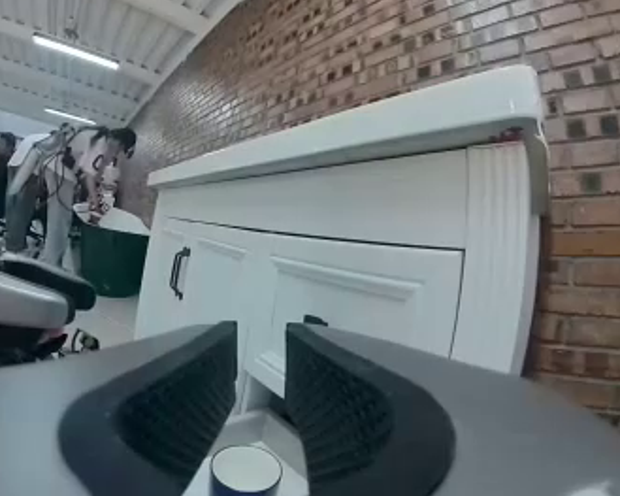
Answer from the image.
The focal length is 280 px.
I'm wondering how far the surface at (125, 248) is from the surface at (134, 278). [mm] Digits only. 262
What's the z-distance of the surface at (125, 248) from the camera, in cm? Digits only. 175.9
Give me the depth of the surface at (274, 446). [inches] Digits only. 16.8
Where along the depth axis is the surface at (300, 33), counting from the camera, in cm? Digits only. 111.5
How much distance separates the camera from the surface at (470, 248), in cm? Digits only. 23.8
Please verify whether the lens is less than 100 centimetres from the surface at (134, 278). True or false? false
